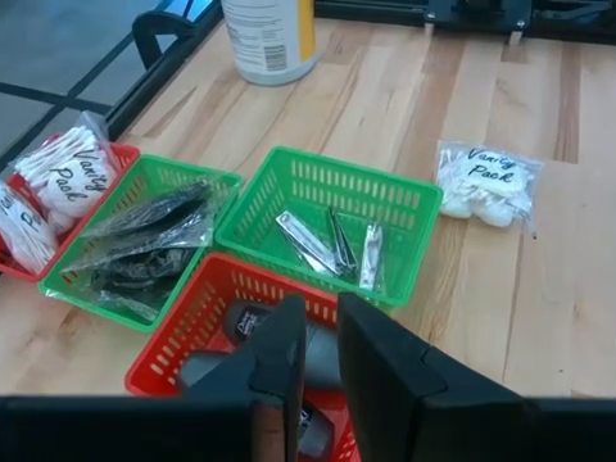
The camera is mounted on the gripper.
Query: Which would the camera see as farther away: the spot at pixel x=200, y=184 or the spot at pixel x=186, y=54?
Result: The spot at pixel x=186, y=54 is the more distant one.
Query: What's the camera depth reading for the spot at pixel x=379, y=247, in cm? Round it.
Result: Looks like 36 centimetres.
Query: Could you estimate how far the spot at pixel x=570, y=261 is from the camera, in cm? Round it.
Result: Somewhere near 35 centimetres.
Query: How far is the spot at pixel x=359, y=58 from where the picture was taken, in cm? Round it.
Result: That's 54 centimetres.
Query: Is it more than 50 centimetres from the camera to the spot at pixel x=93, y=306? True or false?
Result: False
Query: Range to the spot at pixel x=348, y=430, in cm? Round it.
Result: Roughly 28 centimetres.
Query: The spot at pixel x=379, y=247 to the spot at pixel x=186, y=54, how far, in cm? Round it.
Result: Estimated: 41 centimetres.
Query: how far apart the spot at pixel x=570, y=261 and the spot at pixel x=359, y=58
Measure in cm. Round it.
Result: roughly 35 centimetres
